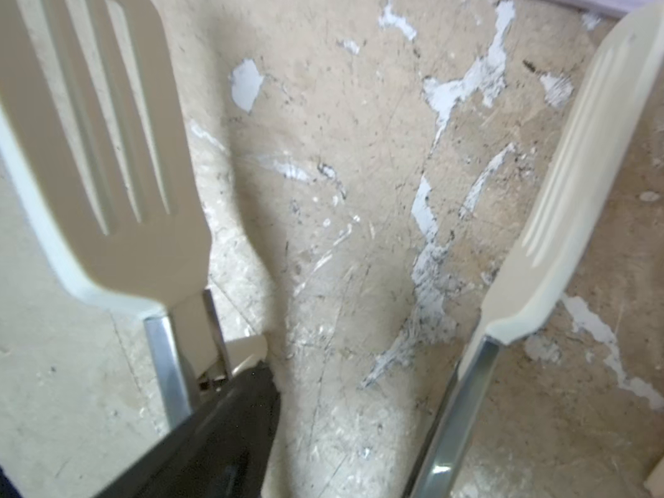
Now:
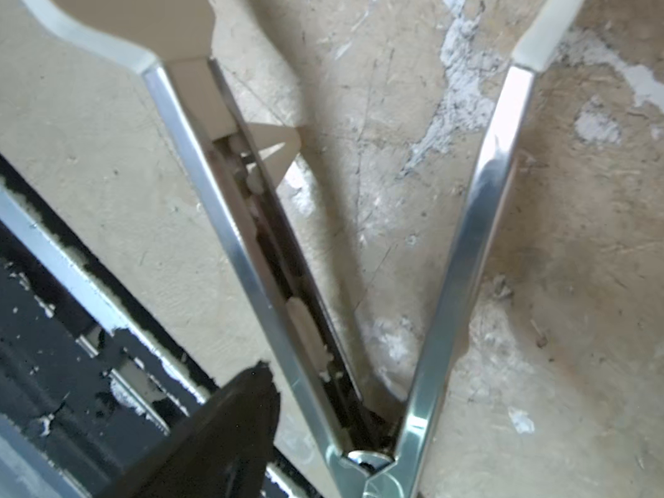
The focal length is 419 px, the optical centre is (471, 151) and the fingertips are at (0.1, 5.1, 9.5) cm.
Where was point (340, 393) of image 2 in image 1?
out of view
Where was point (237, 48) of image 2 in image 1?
[219, 252]
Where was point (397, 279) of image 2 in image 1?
[345, 495]
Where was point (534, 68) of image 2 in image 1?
[503, 343]
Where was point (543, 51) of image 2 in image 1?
[515, 337]
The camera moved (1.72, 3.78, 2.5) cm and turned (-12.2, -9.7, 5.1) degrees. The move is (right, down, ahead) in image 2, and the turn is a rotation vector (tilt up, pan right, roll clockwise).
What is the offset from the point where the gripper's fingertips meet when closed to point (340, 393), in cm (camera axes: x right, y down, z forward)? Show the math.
In image 1: out of view, so can't triangulate
Estimated depth ≈ 12.8 cm
Right of the camera ≈ -4.0 cm
Down from the camera ≈ 6.9 cm
Offset = (right, down, depth) − fingertips = (-4.0, 6.9, 12.8) − (0.1, 5.1, 9.5) = (-4.1, 1.8, 3.3) cm
Would closing now pinch that exact spot? no
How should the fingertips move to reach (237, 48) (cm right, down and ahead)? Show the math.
In image 1: (219, 252)
Lens distortion: small, but non-square pixels can throw off triangulation
Estimated depth ≈ 13.9 cm
Right of the camera ≈ -7.8 cm
Down from the camera ≈ -3.2 cm
Offset = (right, down, depth) − fingertips = (-7.8, -3.2, 13.9) − (0.1, 5.1, 9.5) = (-7.9, -8.3, 4.4) cm
Would closing now pinch that exact spot? no
